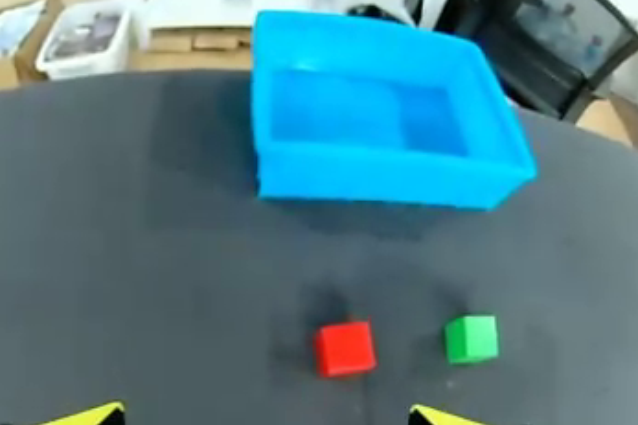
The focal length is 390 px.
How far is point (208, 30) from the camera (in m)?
1.31
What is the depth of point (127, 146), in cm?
30.7
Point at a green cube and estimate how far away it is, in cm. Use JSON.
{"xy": [473, 333], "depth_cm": 24.7}
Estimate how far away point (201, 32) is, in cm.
130.6
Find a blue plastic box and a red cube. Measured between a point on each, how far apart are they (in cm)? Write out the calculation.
Blue plastic box: at (374, 111), depth ~ 34.5 cm
Red cube: at (346, 352), depth ~ 23.7 cm
Offset across the image ~ 21.2 cm
Depth offset = 34.5 - 23.7 = 10.8 cm
Straight-line distance = sqrt(offset across the image**2 + depth offset**2) = sqrt(21.2**2 + 10.8**2) = 23.8 cm
